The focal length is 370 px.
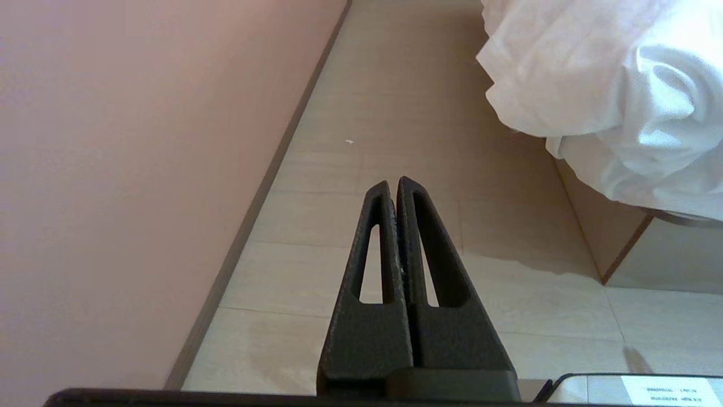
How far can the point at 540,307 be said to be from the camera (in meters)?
0.786

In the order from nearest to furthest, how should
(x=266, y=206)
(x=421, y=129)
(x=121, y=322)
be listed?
(x=121, y=322), (x=266, y=206), (x=421, y=129)

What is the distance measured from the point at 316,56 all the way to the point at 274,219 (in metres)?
0.856

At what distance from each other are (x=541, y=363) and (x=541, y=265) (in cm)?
23.8

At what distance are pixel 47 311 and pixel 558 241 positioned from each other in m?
0.989

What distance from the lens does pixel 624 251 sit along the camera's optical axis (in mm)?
734

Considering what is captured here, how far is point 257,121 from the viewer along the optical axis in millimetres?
994

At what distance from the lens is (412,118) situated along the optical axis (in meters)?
1.317

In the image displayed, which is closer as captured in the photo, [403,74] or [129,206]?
[129,206]

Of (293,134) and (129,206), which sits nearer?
(129,206)

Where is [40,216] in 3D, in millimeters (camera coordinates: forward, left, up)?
(419, 375, -10)

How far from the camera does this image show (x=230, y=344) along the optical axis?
2.490ft

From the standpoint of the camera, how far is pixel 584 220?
0.915m

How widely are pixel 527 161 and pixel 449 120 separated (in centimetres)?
31.5

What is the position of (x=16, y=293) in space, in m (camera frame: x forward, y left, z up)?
(0.400, 0.383, -0.095)

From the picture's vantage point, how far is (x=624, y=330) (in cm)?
74.2

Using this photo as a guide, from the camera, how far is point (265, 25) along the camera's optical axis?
39.84 inches

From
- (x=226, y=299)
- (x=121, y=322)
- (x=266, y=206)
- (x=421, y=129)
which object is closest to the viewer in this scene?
(x=121, y=322)

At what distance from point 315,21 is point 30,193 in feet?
4.338

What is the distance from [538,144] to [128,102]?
1121mm

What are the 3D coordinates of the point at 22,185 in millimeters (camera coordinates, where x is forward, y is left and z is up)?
(398, 375, 25)

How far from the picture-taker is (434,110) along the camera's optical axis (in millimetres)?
1348

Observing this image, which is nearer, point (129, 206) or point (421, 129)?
point (129, 206)
